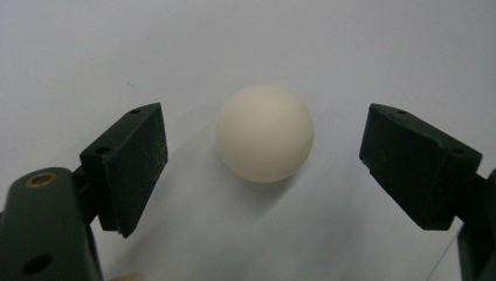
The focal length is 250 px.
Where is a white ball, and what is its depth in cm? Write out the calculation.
Pixel: (263, 130)
Opposite edges: (264, 84), (264, 182)
Span in the image = 182 − 84 = 98 px
True span ≈ 3.7 cm
Depth = focal length × true span ÷ span in the image = 250 × 3.7 ÷ 98 = 9.4 cm
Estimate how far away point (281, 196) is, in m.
0.12
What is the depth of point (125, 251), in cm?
10.1
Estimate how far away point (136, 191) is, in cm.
8.0
